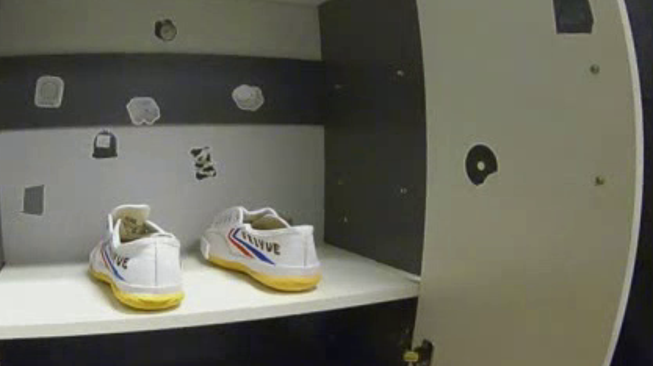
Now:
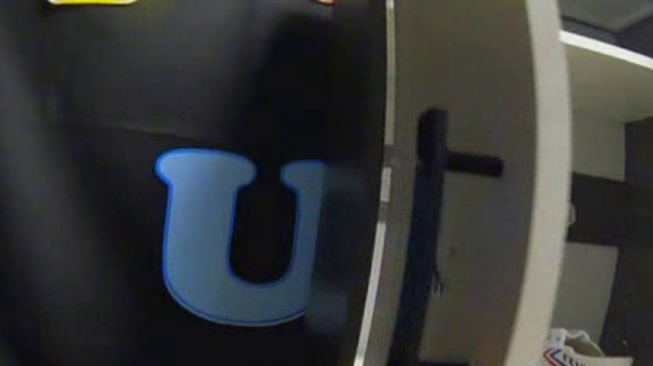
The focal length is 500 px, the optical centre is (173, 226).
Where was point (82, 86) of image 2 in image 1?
out of view
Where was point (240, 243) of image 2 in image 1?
out of view
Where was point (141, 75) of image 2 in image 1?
out of view
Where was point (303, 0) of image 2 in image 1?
out of view
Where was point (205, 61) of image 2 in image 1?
out of view
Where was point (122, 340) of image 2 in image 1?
out of view
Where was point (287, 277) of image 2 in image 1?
out of view
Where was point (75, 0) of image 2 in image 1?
out of view
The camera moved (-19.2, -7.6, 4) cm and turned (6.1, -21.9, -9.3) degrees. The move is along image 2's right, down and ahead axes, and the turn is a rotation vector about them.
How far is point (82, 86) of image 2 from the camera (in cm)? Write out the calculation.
Match in image 1: out of view, so can't triangulate
Depth ~ 78.7 cm
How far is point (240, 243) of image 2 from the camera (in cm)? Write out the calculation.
Match in image 1: out of view, so can't triangulate
Depth ~ 74.4 cm
